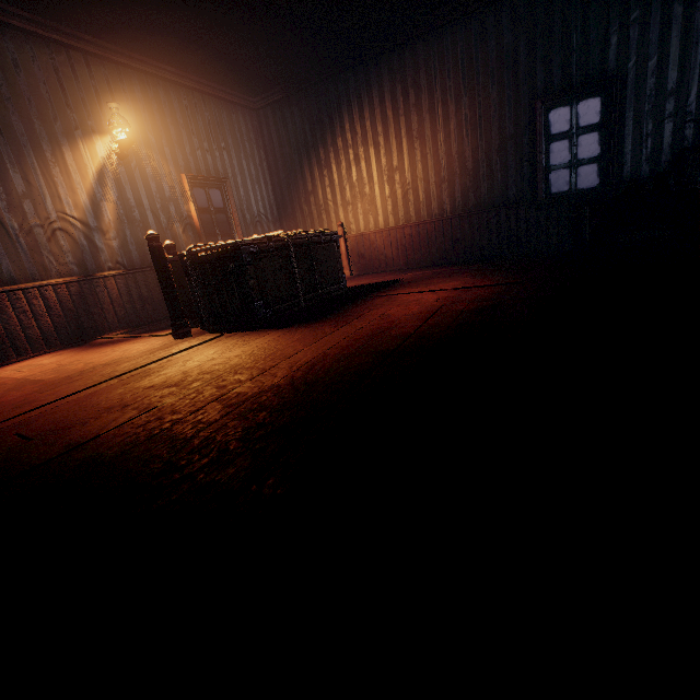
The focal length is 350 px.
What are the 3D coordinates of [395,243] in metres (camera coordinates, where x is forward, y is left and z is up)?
(7.18, -0.93, 2.19)

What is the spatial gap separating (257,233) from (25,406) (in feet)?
20.1

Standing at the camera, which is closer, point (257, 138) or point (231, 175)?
point (231, 175)

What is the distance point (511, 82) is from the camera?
5.52 meters

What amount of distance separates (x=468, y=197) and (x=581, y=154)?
1160cm

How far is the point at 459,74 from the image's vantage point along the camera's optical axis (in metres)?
5.79

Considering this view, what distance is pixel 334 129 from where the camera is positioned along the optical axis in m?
7.03

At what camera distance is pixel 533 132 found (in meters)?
5.60

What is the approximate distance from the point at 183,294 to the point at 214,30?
3.99 metres

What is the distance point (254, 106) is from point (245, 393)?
26.1ft

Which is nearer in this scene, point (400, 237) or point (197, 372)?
point (197, 372)

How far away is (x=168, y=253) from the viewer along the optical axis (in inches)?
176

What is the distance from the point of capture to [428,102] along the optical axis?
6121 mm

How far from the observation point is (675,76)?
471 centimetres

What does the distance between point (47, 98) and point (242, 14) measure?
282cm

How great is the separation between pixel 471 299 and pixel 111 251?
507 centimetres

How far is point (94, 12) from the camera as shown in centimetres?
440

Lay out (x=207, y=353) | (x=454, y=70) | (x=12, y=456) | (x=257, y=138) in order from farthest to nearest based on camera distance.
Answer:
(x=257, y=138), (x=454, y=70), (x=207, y=353), (x=12, y=456)

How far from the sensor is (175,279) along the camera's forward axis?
15.0 feet

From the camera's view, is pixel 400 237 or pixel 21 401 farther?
pixel 400 237

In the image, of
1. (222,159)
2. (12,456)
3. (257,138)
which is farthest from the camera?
(257,138)

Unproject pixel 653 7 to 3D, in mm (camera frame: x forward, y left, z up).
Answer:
(4594, -3984, 4500)

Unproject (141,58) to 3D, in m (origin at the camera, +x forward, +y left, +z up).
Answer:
(5.41, 3.22, 4.51)
